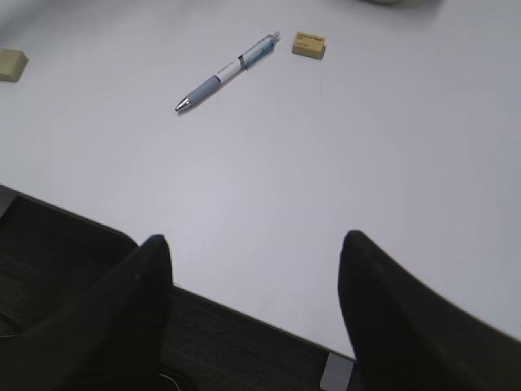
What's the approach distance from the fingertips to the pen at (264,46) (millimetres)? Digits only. 347
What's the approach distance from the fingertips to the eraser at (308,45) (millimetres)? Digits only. 345
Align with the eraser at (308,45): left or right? right
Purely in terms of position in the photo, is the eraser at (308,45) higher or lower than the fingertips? higher
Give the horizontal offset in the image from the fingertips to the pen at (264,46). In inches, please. right: 0.5
